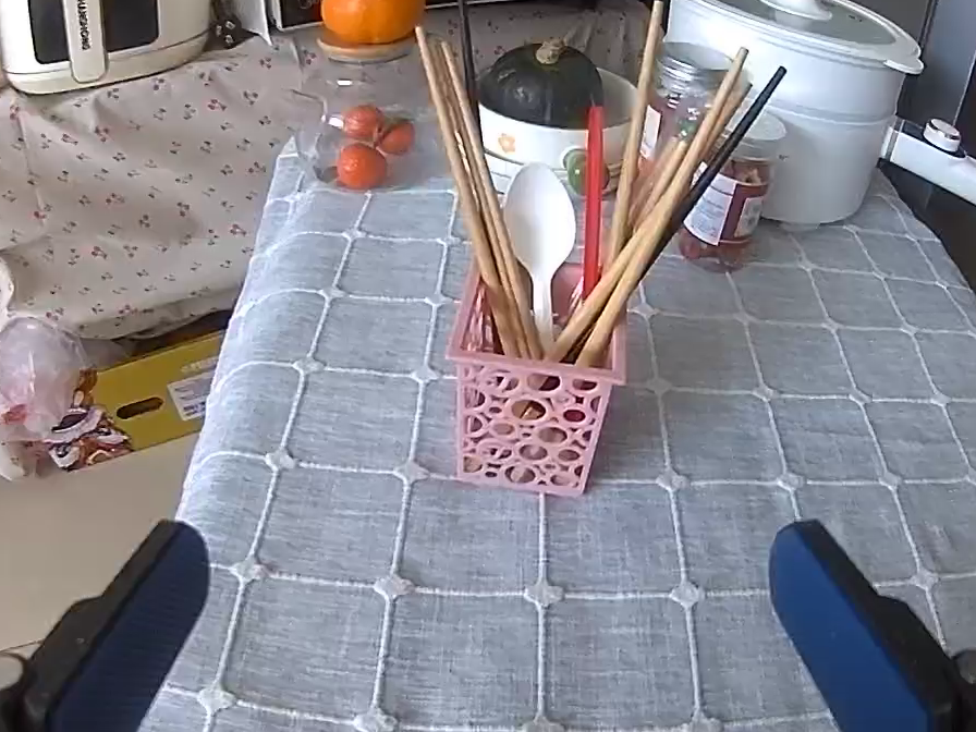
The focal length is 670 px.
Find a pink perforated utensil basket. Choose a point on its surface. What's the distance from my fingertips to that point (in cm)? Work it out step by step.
Where the fingertips would meet: pixel (484, 513), depth ≈ 13.1 cm
Pink perforated utensil basket: pixel (529, 423), depth ≈ 30.8 cm
Forward = object depth − fingertip depth = 30.8 − 13.1 = 17.7 cm
Right of the fingertips ≈ 2.1 cm
Down from the fingertips ≈ 0.4 cm
Distance = √(forward² + right² + down²) = √(17.7² + 2.1² + 0.4²) = 17.8 cm
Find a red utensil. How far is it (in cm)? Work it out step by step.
Position in the image: (597, 113)
Opposite edges: (590, 290), (598, 106)
Size in pixels = √((598 − 590)² + (290 − 106)²) = 184 px
Physical size ≈ 8.6 cm
Distance from the camera = focal length × physical size ÷ size in pixels = 670 × 8.6 ÷ 184 = 31.3 cm
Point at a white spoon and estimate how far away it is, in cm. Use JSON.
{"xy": [536, 202], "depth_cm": 31.1}
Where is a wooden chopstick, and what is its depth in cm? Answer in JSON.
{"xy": [651, 49], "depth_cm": 26.3}
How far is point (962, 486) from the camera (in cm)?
34.0
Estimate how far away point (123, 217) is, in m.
0.60
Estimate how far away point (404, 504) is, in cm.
33.7
